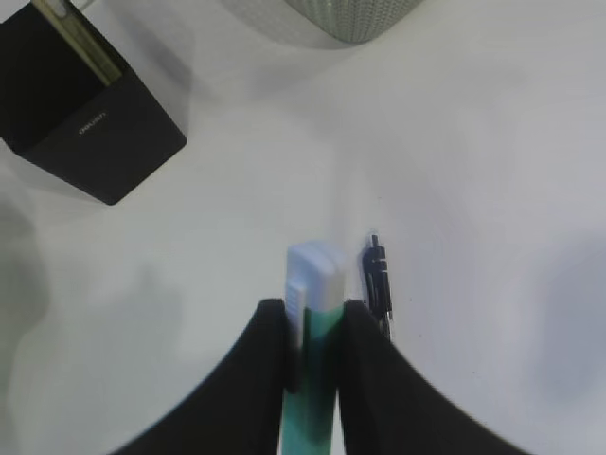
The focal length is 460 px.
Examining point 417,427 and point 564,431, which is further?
point 564,431

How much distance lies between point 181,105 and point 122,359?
0.19m

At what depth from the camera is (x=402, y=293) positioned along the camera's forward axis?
0.31 metres

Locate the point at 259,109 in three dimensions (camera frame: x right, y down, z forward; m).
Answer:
(-0.033, -0.077, 0.350)

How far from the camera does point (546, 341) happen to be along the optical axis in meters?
0.30

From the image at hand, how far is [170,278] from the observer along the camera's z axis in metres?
0.32

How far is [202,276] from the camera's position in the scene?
322 mm

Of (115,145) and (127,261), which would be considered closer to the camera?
(115,145)

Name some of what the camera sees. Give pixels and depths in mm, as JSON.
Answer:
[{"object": "pale yellow slim utility knife", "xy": [80, 43], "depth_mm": 282}, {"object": "holder", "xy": [90, 118], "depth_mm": 253}]

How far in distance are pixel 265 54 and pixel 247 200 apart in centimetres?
11.7

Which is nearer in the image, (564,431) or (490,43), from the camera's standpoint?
(564,431)

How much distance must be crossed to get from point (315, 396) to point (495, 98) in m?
0.29

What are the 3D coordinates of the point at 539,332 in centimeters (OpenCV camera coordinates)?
(14.9, 7.6, 29.8)

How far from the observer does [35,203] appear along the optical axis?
344 mm

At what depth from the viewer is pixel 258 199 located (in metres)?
0.33

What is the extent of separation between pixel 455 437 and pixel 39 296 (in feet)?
1.10

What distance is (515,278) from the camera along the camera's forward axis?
1.006 feet

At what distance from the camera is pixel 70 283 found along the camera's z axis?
1.076 feet
